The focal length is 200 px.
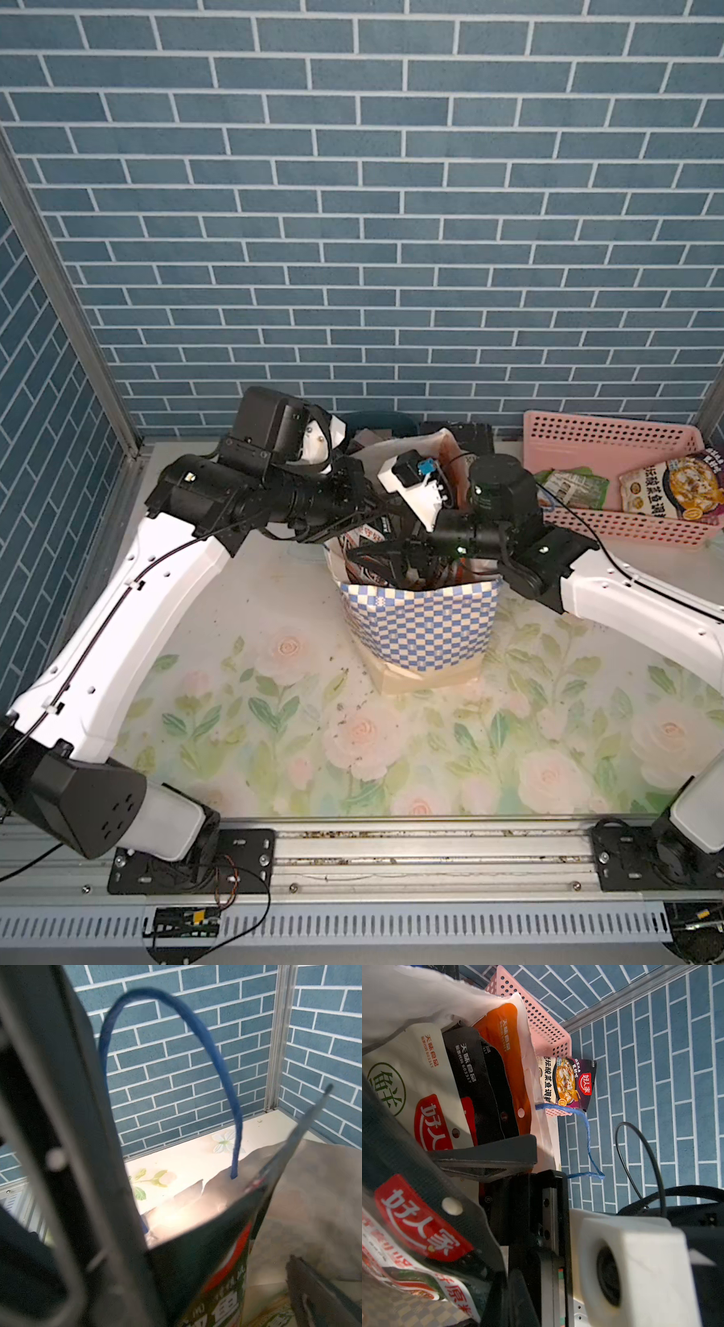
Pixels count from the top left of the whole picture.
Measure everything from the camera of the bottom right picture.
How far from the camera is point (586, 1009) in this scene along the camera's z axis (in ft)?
2.457

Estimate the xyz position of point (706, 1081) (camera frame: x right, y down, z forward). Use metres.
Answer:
(0.410, -0.153, 0.616)

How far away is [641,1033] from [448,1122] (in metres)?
0.710

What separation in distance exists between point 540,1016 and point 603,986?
0.188 m

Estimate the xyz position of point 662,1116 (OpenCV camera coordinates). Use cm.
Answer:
(33.8, -7.6, 67.0)

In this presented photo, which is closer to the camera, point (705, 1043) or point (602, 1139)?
point (705, 1043)

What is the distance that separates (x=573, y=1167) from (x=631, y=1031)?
452 millimetres

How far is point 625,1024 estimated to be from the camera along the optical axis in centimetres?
70.2

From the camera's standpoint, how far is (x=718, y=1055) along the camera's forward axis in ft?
1.978

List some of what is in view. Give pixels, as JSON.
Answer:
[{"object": "red logo", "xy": [418, 1231]}]

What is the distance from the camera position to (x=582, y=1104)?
783mm

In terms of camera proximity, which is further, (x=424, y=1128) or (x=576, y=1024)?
(x=576, y=1024)

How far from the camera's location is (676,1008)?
642mm

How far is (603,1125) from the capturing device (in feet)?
2.497

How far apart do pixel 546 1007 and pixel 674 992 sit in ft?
1.125

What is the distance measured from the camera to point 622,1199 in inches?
29.30

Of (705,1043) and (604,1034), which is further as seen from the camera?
(604,1034)

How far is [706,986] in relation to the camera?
610mm
